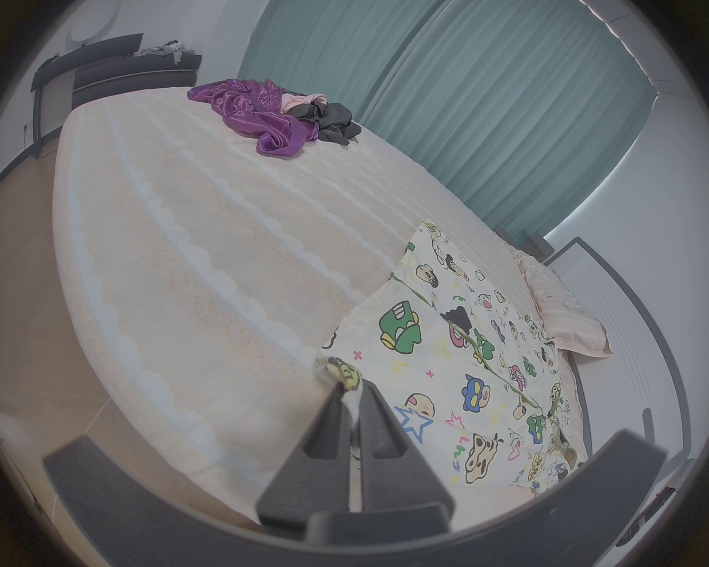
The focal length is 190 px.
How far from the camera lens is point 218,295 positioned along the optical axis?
114 mm

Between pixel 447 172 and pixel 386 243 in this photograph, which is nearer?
pixel 386 243

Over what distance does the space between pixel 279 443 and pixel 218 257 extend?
0.435ft

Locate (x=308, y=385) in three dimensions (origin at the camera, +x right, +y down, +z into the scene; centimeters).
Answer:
(-2.9, 6.4, 11.2)

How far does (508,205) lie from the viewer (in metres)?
1.23

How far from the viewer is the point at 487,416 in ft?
0.53

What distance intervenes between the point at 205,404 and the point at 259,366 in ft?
0.13

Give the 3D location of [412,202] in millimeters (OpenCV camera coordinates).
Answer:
(145, -201, 449)

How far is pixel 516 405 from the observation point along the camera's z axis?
196 millimetres

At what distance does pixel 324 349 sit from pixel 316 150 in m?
0.41

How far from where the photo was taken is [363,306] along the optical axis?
15.6 centimetres

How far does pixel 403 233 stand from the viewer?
306 mm

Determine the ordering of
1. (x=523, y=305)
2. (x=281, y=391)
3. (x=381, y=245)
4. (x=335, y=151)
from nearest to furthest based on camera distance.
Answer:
(x=281, y=391)
(x=381, y=245)
(x=335, y=151)
(x=523, y=305)

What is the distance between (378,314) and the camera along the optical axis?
0.525 feet

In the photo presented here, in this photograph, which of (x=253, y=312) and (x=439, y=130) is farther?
(x=439, y=130)

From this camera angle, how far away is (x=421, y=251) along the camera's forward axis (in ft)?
0.95

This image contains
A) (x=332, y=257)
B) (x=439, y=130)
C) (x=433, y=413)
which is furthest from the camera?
(x=439, y=130)

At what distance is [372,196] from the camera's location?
1.106 ft

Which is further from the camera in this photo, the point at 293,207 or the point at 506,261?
the point at 506,261

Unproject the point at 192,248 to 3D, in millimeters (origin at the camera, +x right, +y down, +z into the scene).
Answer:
(-124, -27, 121)

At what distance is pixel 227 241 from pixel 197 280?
4.4 centimetres

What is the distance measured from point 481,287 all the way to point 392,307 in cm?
28.2

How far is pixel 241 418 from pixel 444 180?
1.68 metres
